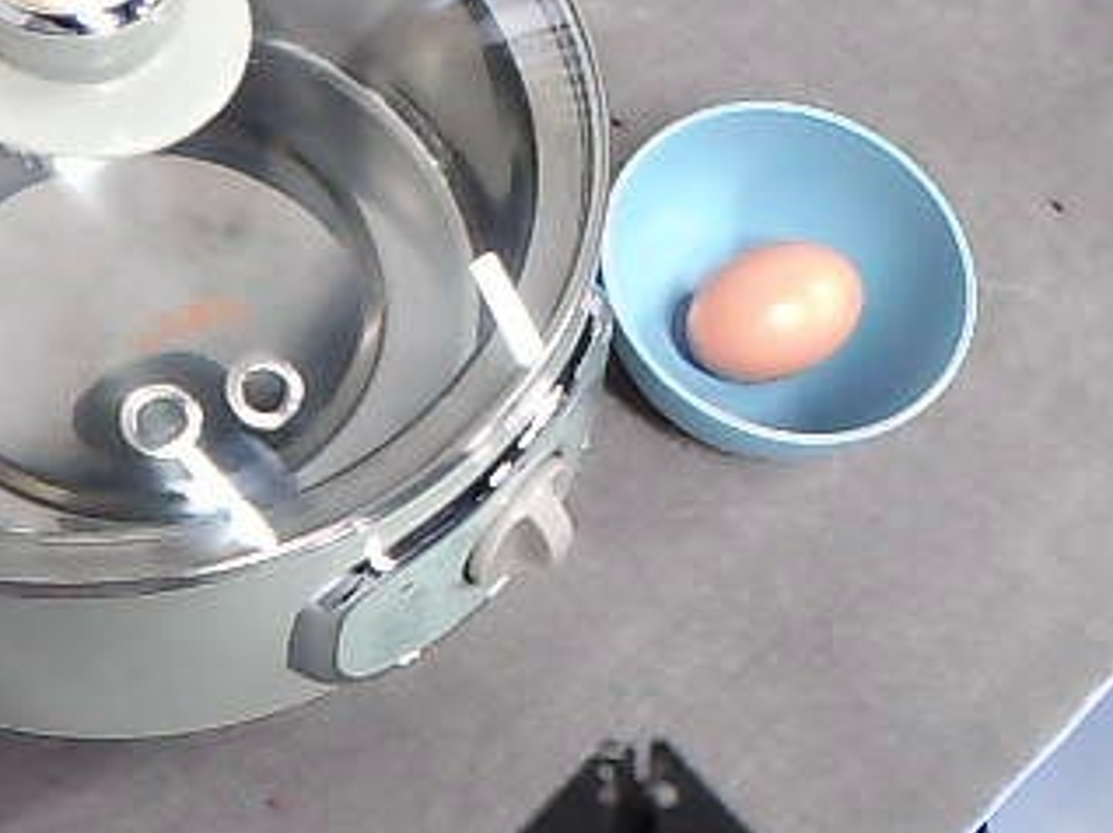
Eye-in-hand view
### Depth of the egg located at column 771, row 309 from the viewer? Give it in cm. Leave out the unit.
49.5

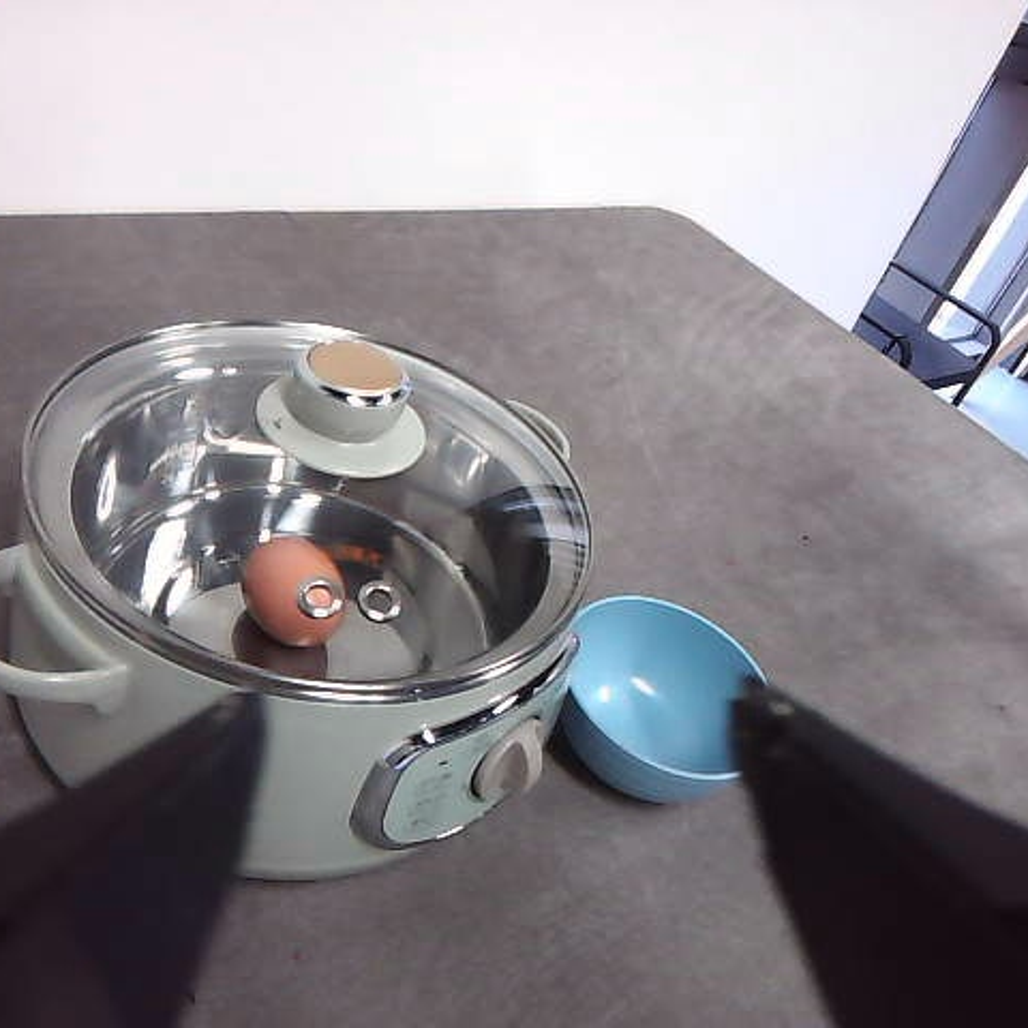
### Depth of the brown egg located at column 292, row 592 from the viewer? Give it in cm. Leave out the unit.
45.4

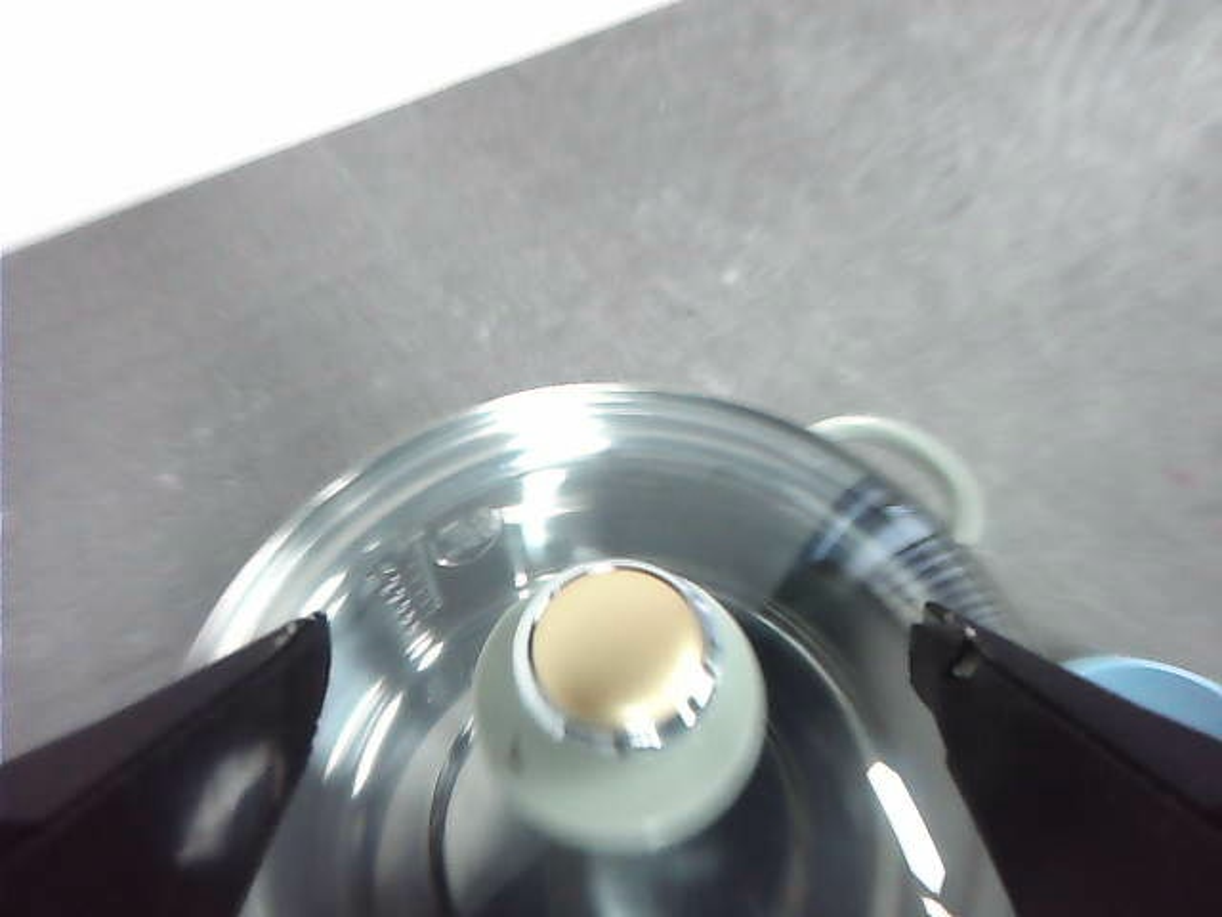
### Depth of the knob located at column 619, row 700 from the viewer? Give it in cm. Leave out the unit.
18.4

